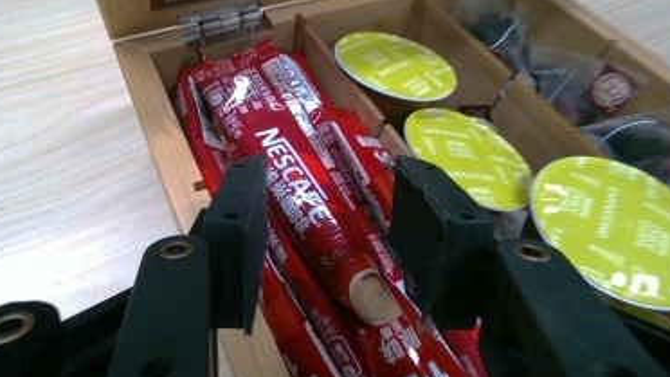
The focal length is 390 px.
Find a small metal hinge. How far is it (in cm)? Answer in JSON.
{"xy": [227, 20], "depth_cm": 16.7}
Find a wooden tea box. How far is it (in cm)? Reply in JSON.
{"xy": [181, 17], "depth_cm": 15.7}
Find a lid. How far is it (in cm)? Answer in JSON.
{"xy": [606, 210], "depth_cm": 12.3}
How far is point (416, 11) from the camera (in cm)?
20.2
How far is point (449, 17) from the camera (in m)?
0.190
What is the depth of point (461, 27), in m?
0.185
